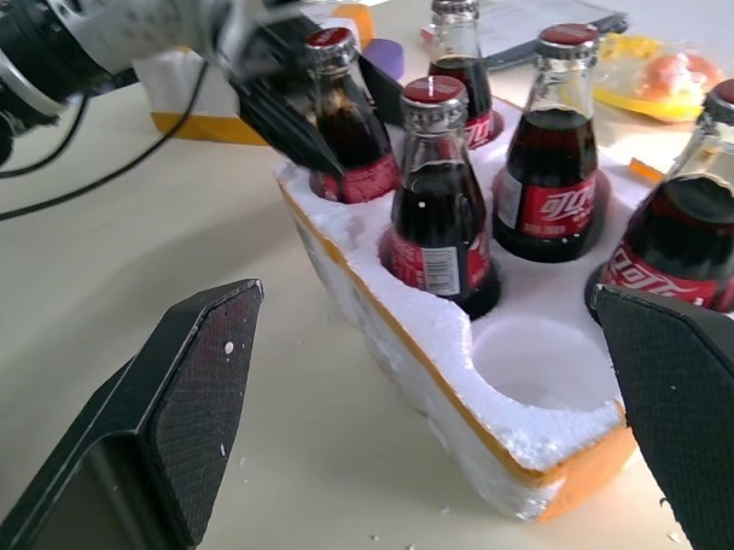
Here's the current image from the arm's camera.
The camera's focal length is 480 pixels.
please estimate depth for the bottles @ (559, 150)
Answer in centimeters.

23.0 cm

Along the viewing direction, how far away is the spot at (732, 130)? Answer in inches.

6.7 in

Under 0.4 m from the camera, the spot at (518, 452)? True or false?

true

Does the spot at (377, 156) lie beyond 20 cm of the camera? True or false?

true

